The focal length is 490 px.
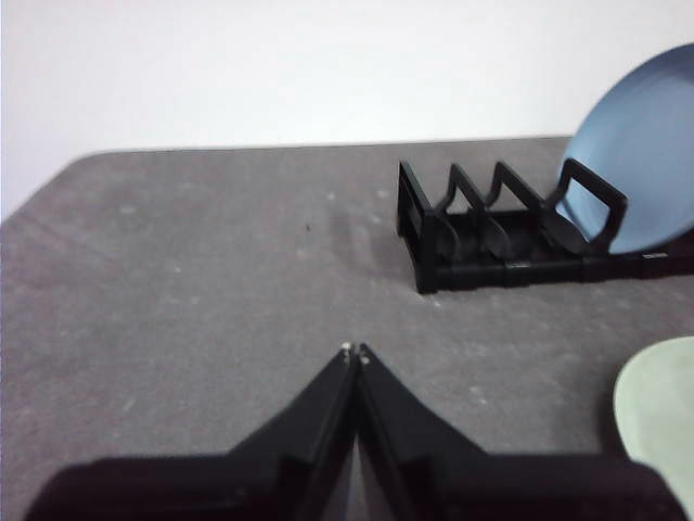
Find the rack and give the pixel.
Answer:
[488, 232]

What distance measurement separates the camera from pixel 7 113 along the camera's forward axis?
0.712 metres

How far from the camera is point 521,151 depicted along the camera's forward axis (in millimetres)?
737

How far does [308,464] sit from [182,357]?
31.3cm

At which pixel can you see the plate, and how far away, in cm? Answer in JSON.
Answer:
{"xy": [664, 413], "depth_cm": 31.1}

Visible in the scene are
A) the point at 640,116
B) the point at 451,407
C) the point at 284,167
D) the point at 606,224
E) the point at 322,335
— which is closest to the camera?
the point at 451,407

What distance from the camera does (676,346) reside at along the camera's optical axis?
0.332 meters

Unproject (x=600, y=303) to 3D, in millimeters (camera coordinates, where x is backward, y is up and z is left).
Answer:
(-416, -35, -206)

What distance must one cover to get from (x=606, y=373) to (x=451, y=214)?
0.229m

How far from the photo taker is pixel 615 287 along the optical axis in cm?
43.6

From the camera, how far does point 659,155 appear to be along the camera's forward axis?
45.7 cm

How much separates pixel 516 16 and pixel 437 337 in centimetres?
54.9

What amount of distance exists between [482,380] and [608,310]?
0.144 metres

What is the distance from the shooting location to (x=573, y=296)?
42.4 centimetres

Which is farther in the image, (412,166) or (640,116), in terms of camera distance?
(412,166)

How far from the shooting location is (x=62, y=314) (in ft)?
1.327

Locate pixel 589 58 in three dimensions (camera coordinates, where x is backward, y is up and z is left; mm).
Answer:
(-743, 305, -351)

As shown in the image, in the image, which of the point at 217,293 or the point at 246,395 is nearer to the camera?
the point at 246,395

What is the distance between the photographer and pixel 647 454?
0.285 m
